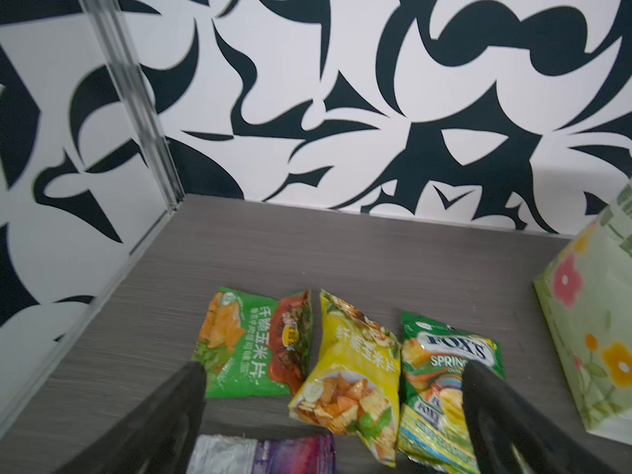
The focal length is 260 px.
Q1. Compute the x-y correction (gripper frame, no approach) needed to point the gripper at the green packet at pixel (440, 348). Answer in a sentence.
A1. The sideways and vertical offset from the gripper's axis to the green packet at pixel (440, 348) is 14.0 centimetres to the right and 18.7 centimetres down.

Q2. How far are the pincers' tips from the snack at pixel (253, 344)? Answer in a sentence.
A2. The distance separating the snack at pixel (253, 344) from the fingertips is 25.7 centimetres.

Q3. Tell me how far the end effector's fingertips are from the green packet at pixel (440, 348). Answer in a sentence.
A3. Right now, the green packet at pixel (440, 348) is 28.7 centimetres from the gripper tips.

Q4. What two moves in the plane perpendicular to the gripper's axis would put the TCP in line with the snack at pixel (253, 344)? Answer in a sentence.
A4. The alignment correction needed for the snack at pixel (253, 344) in the gripper's own frame is 8.9 centimetres to the left and 17.5 centimetres down.

